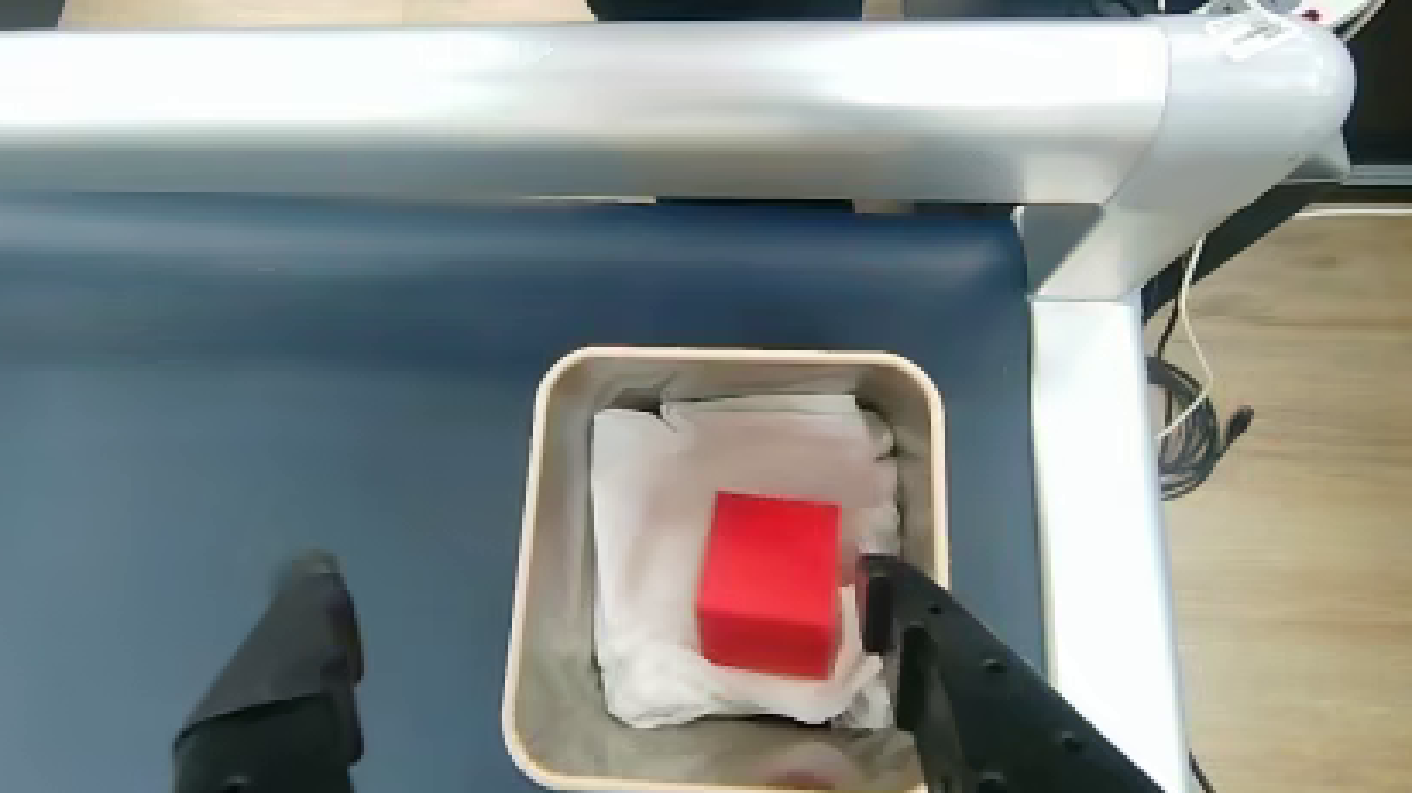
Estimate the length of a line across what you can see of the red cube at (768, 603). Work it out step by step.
Physical size ≈ 3.3 cm
Edges: (760, 674), (782, 500)
Size in the image = √((782 - 760)² + (674 - 500)²) = 175 px
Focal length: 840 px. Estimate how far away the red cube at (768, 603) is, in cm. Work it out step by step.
Depth = focal length · physical size / size in the image = 840 · 3.3 / 175 = 15.8 cm
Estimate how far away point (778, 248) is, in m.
0.25
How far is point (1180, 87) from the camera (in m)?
0.15
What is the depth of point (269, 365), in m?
0.25
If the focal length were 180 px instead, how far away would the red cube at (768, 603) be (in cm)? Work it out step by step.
Depth = focal length · physical size / size in the image = 180 · 3.3 / 175 = 3.4 cm
